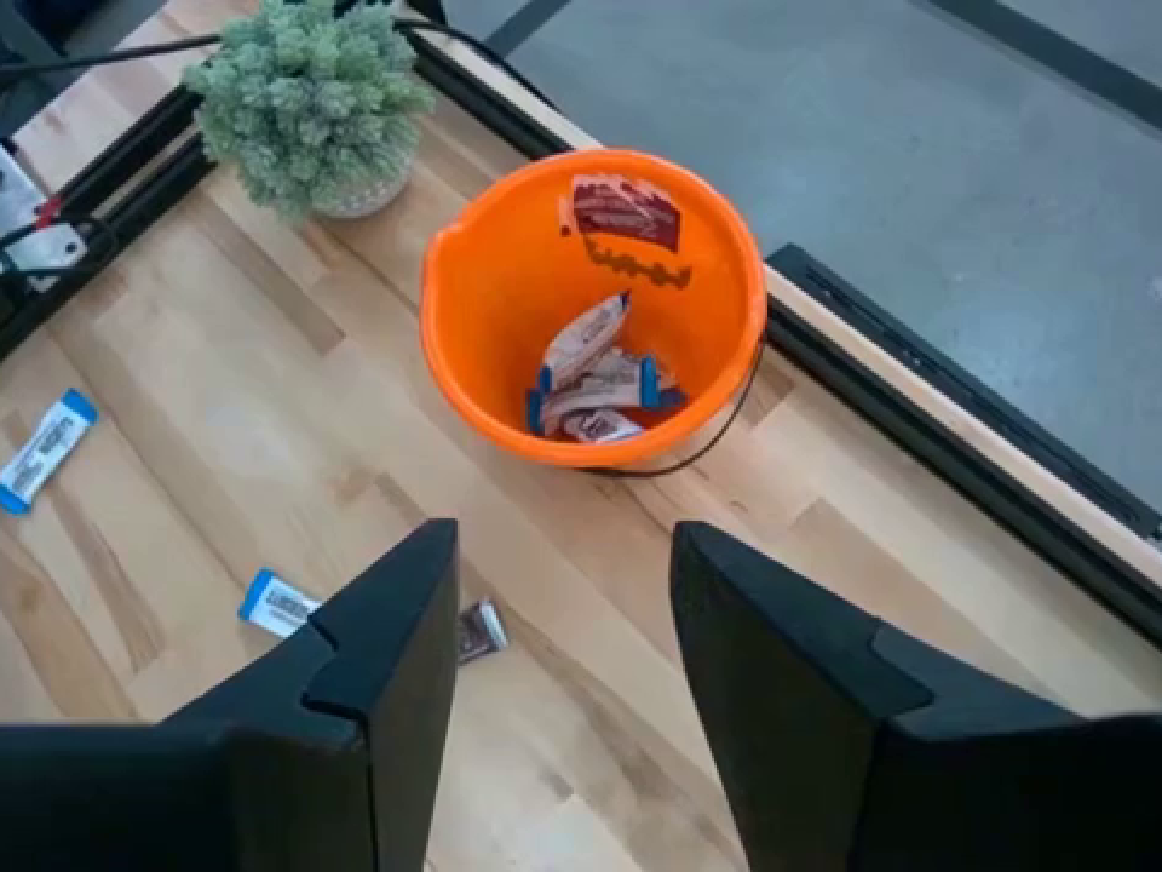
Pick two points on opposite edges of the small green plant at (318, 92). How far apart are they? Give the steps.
Actual span ≈ 14.7 cm
Edge pixels: (206, 143), (411, 51)
Span in the image = √((411 − 206)² + (143 − 51)²) = 225 px
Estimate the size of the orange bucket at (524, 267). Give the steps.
Actual span ≈ 16.8 cm
Edge pixels: (422, 308), (766, 308)
Span in the image = 766 − 422 = 344 px
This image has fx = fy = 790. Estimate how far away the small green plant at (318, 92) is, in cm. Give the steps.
Distance from the camera = focal length × actual span / span in the image = 790 × 14.7 / 225 = 51.6 cm
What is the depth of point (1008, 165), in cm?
140.4
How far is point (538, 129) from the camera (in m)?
0.571
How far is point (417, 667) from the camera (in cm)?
7.7
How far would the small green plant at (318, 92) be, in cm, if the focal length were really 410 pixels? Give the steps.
Distance from the camera = focal length × actual span / span in the image = 410 × 14.7 / 225 = 26.8 cm
